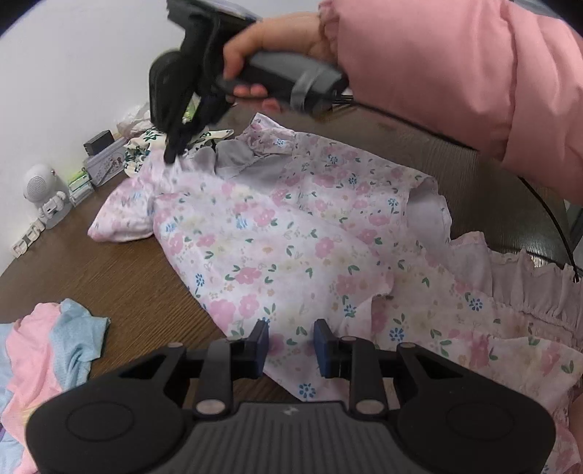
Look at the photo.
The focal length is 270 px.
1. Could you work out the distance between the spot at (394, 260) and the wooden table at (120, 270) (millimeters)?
265 mm
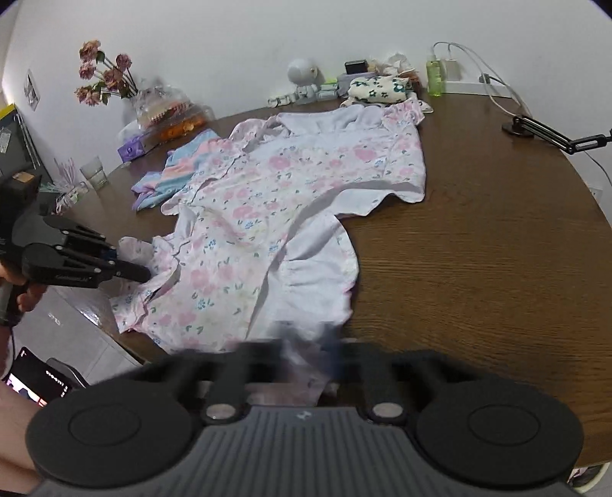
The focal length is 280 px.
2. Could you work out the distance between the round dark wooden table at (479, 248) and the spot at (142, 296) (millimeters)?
316 mm
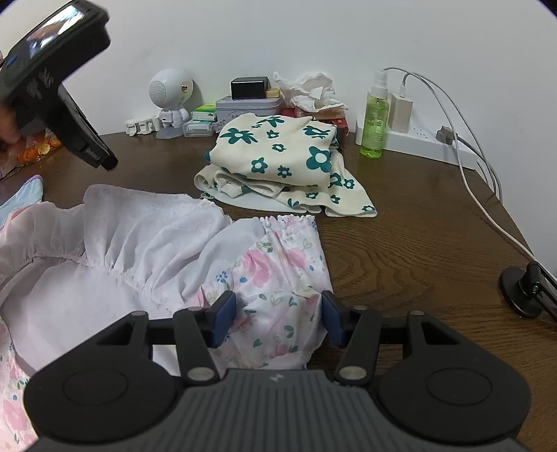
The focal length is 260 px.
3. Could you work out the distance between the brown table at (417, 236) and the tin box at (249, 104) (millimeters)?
307 mm
